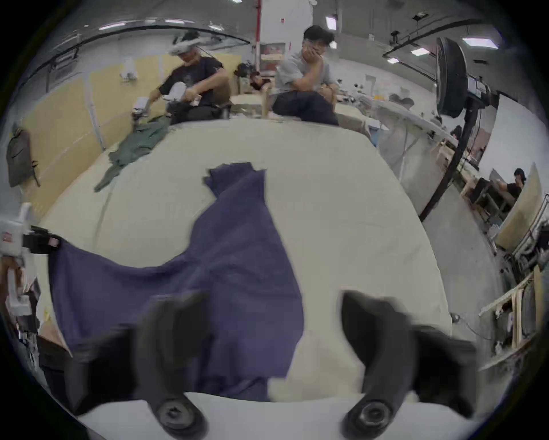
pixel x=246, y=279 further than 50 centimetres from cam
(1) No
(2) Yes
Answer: (1)
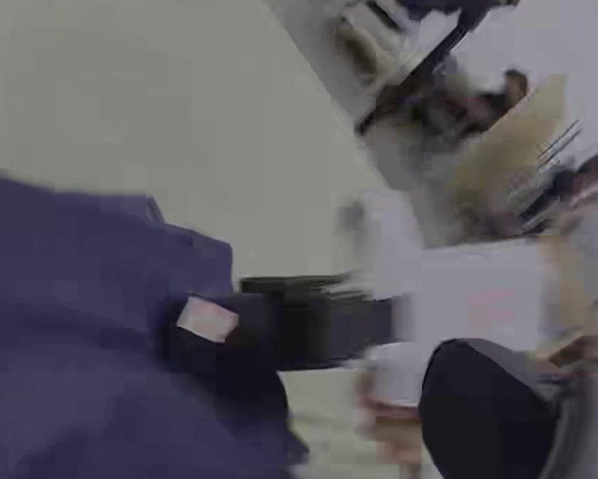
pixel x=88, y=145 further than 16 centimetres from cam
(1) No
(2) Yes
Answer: (2)
